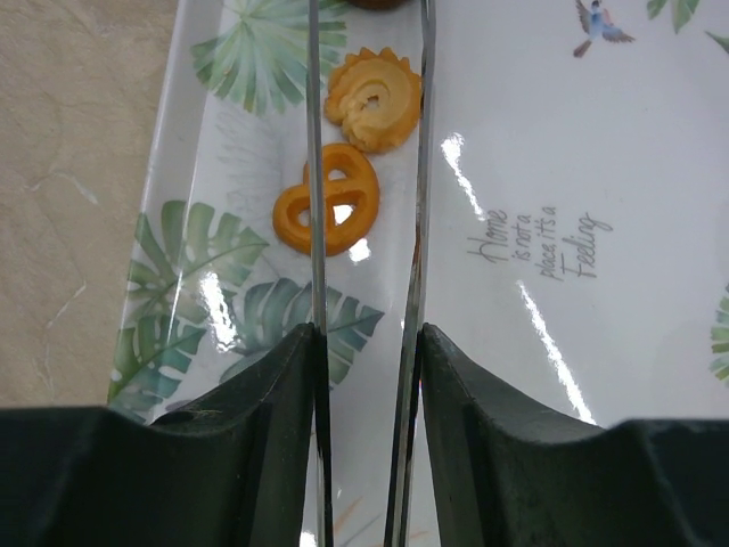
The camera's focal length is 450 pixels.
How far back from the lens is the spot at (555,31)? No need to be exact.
Its depth is about 20 centimeters.

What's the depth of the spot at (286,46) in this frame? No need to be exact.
About 19 centimeters from the camera.

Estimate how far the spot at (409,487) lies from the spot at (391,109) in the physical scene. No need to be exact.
Estimated: 15 centimeters.

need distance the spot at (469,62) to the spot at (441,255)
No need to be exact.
About 9 centimeters, straight-line.

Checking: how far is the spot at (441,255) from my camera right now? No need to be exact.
Somewhere near 19 centimeters.

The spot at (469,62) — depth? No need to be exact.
Close to 19 centimeters.

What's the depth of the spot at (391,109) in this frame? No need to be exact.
The camera is 18 centimeters from the spot at (391,109).

